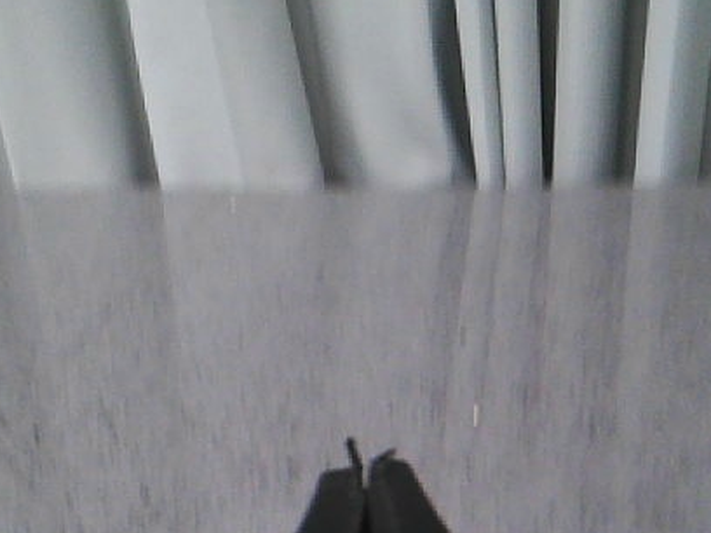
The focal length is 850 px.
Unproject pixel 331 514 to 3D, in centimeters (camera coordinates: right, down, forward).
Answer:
(-0.3, 2.8, 9.7)

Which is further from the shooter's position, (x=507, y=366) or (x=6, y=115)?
(x=6, y=115)

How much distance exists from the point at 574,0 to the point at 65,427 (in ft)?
1.474

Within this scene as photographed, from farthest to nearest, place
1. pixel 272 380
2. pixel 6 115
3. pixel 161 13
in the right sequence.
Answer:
pixel 6 115, pixel 161 13, pixel 272 380

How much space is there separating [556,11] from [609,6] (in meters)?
0.037

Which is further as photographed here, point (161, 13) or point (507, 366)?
point (161, 13)

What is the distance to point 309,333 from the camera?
0.411 metres

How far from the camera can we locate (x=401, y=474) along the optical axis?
10.9 centimetres

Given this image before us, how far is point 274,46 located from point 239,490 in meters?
0.418

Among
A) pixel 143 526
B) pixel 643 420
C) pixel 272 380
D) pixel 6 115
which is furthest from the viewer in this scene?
pixel 6 115

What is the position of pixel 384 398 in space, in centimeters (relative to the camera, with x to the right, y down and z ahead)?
(1.2, 5.4, 34.9)

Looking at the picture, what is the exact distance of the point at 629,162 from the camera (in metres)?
0.646

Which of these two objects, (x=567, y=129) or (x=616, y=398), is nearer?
(x=616, y=398)

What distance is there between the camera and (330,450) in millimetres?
314

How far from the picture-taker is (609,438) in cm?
31.2

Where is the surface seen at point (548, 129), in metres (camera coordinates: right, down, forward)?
(0.148, -0.105, 0.659)

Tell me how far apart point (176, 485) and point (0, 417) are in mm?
97

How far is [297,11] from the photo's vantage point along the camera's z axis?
64.4 centimetres

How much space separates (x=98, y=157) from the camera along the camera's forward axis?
2.259 ft

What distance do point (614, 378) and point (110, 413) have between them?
0.683 ft

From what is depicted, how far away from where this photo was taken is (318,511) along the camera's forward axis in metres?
0.098

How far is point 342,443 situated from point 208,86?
15.75 inches

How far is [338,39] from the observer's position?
0.651m
